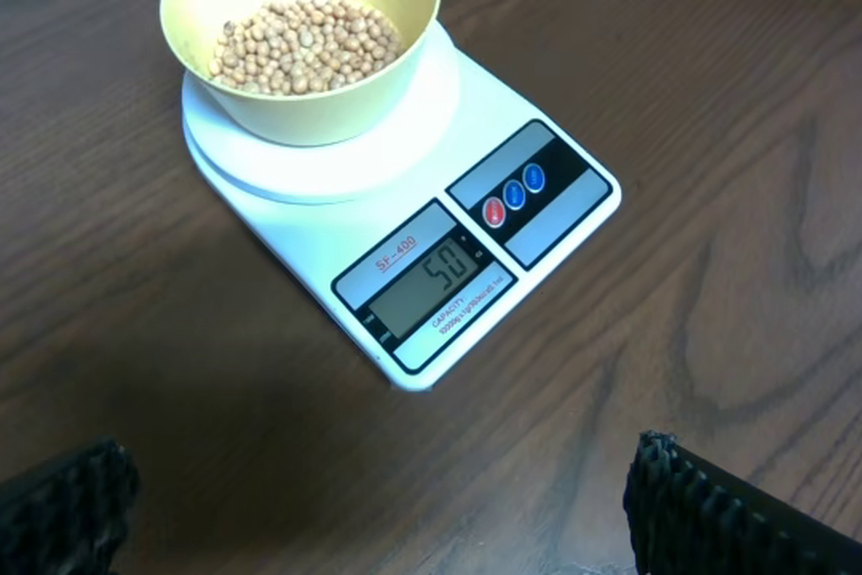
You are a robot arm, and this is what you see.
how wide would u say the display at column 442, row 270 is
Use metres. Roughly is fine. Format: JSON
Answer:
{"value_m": 0.02}
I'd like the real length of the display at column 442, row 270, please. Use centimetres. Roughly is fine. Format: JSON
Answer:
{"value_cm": 5}
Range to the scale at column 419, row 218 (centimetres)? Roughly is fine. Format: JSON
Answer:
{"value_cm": 24}
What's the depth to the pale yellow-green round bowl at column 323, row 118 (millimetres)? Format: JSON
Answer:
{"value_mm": 213}
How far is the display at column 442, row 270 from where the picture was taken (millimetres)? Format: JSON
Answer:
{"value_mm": 235}
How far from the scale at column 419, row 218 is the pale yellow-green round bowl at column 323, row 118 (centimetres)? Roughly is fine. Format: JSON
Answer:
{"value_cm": 6}
